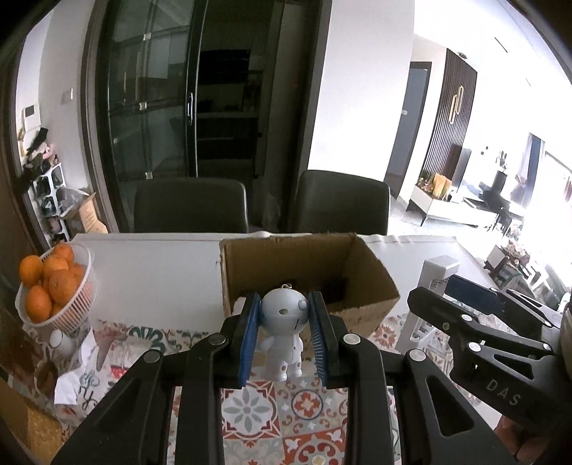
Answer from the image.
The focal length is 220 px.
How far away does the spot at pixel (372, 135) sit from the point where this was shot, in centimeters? I'd estimate 124.1 centimeters.
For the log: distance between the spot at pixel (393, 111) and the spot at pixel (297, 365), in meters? Straight line: 1.571 meters.
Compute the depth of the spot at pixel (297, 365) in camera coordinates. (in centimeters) 10.9 centimeters.
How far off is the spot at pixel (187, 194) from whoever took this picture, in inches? Close to 22.8 inches.
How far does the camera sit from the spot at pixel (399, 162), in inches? 112.7 inches or so.
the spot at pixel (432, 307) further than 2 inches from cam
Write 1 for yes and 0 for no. 1
